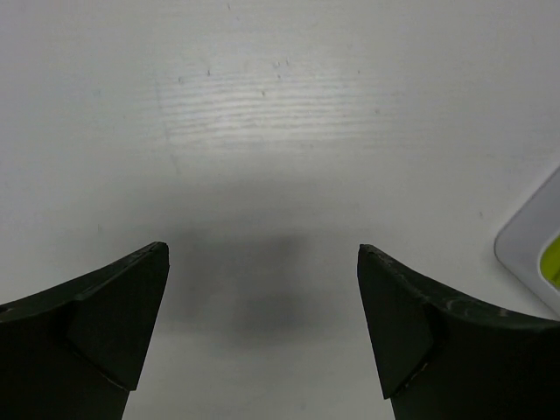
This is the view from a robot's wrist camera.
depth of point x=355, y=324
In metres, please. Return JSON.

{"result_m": 0.245}

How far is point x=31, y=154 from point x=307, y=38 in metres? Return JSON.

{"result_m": 0.185}

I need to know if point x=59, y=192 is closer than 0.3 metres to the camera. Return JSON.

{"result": true}

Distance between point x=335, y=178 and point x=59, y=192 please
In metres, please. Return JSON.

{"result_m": 0.176}

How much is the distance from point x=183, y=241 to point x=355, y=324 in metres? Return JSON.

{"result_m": 0.134}

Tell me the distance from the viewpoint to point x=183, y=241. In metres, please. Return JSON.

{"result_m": 0.226}

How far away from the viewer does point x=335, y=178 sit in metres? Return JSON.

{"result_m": 0.226}

